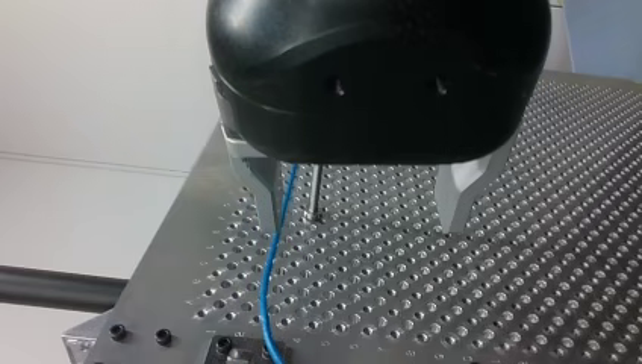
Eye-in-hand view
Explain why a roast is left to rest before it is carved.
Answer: Resting lets the juices settle back through the meat so that less is lost when it is cut.
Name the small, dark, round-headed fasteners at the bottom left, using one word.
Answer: Bolts
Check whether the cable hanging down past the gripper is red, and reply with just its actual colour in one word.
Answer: Blue
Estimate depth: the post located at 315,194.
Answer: The camera is 0.426 m from the post located at 315,194.
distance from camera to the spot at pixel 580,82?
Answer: Maybe 0.832 m.
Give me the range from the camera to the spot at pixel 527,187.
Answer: Maybe 0.522 m.
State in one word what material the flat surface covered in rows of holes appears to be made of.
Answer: Metal
